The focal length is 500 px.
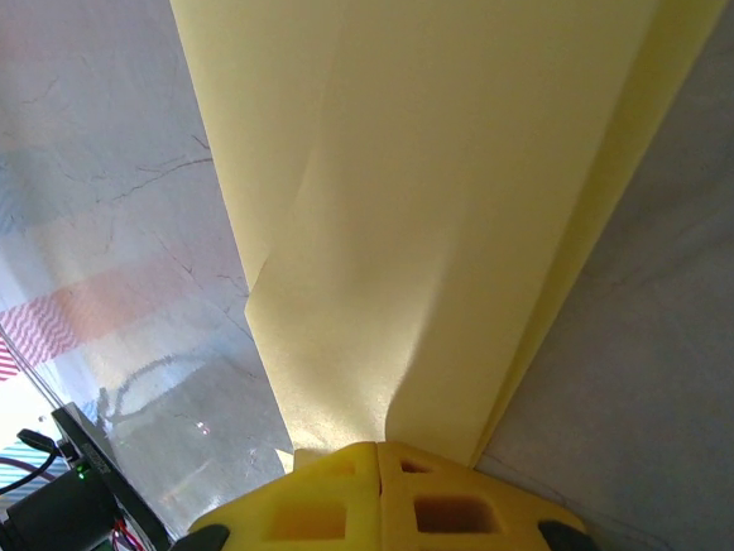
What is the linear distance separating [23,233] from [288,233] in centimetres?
22.2

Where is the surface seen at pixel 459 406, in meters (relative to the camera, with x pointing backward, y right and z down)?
(-0.072, 0.013, 0.019)

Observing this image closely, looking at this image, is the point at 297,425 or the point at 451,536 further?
the point at 297,425

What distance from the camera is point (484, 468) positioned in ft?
0.246

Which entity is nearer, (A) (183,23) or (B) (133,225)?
(A) (183,23)

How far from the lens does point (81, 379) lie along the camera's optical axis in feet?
1.006

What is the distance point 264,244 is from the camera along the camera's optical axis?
9.1 centimetres

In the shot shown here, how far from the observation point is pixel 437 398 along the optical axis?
0.073 m

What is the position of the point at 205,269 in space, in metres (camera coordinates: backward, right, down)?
(-0.114, -0.037, -0.001)

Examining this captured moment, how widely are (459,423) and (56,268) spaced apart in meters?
0.217

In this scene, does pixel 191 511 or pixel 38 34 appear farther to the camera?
pixel 191 511

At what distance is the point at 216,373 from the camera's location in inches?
5.41

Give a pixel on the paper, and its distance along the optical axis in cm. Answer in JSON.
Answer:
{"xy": [444, 193], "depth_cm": 5.9}

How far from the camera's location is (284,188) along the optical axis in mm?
81

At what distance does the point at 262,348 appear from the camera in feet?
0.347

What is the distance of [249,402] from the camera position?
129 mm

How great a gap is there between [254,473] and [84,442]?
33.8cm

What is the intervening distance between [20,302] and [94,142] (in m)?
0.280
